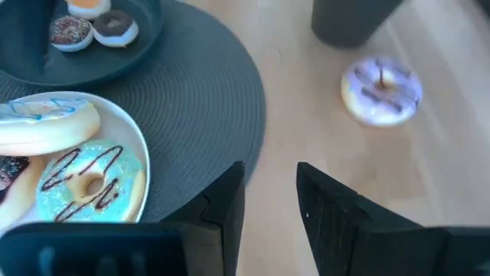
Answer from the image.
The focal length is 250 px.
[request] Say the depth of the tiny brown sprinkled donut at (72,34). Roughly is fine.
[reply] Depth: 11 inches.
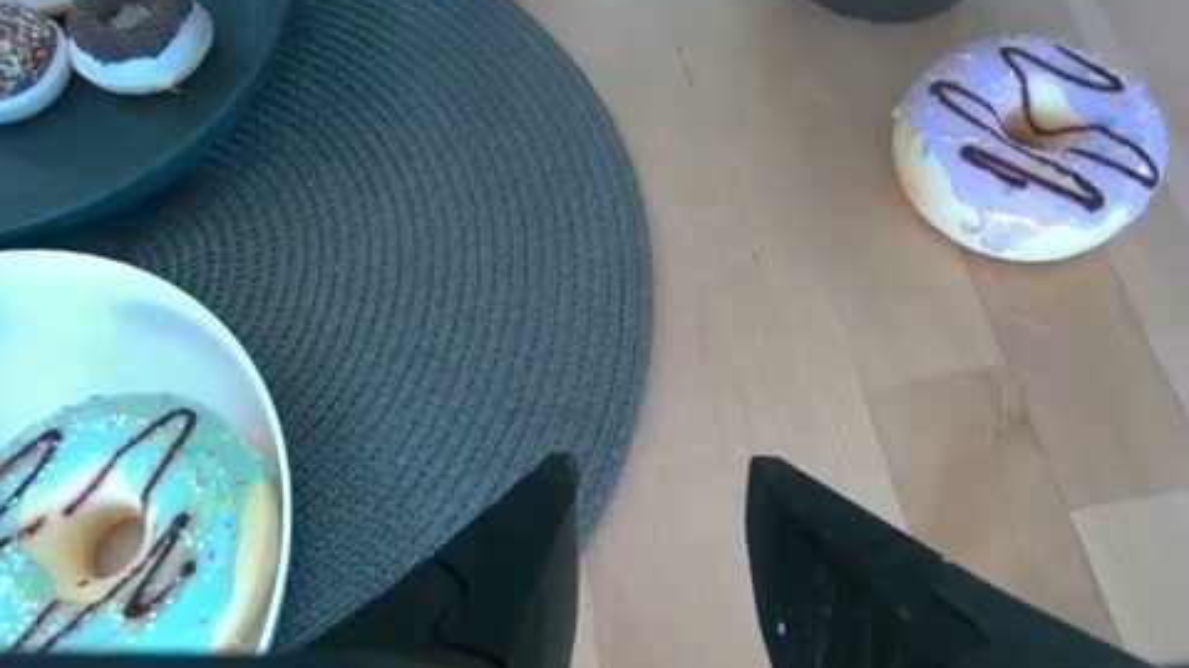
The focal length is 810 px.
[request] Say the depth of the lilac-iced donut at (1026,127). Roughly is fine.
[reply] Depth: 10 inches.
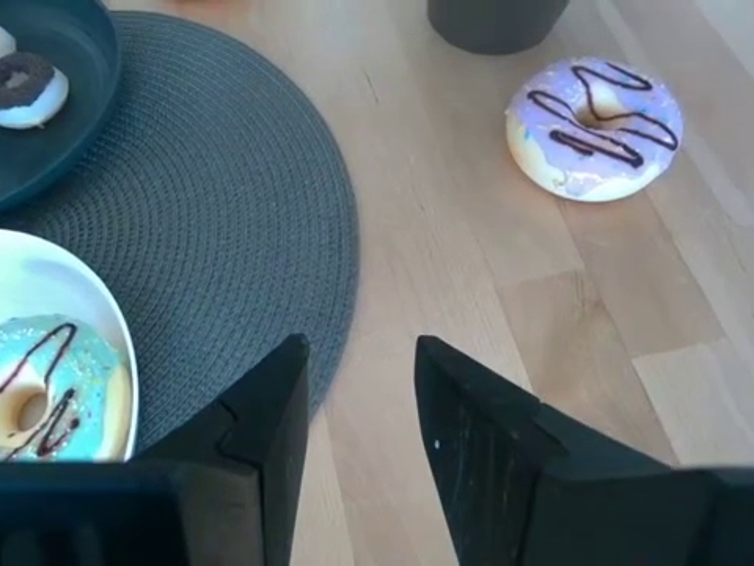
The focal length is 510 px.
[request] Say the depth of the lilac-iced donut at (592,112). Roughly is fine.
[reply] Depth: 10 inches.
